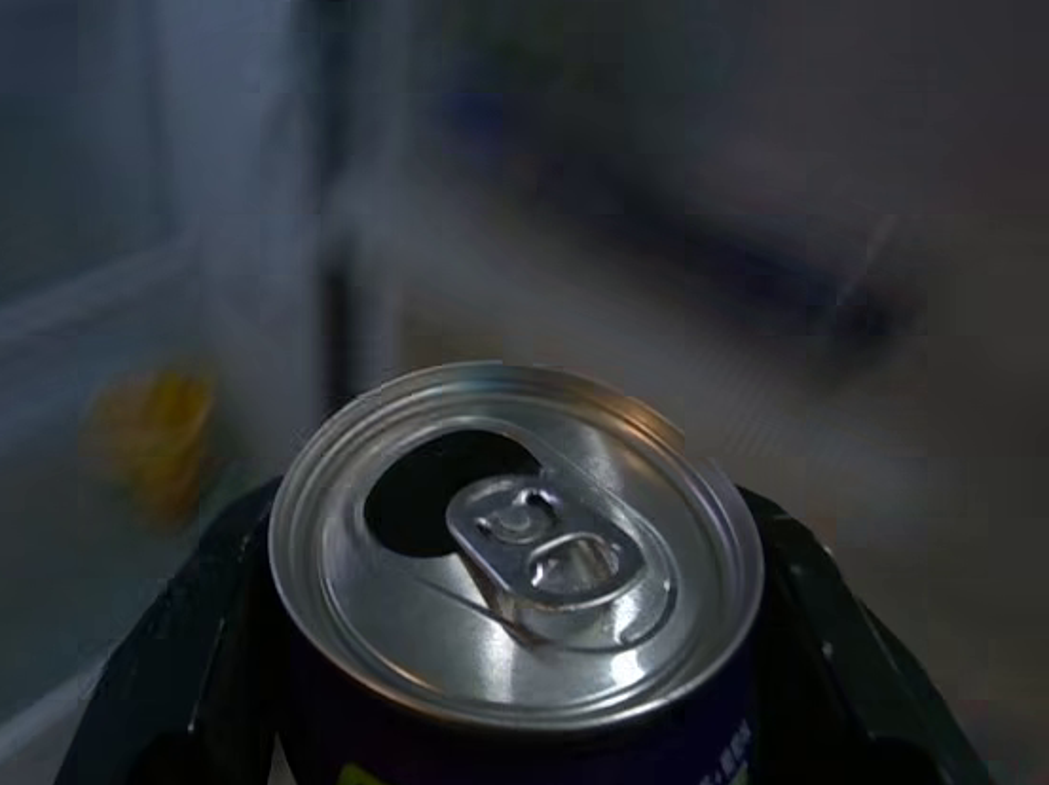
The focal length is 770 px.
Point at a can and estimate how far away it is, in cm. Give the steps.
Pixel: (520, 583)
Opposite edges: (291, 622), (754, 622)
Size in pixels = 754 − 291 = 463 px
Physical size ≈ 4.2 cm
Depth = focal length × physical size ÷ size in pixels = 770 × 4.2 ÷ 463 = 7.0 cm
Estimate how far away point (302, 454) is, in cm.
8.4
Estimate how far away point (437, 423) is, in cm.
8.9
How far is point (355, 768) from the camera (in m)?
0.068
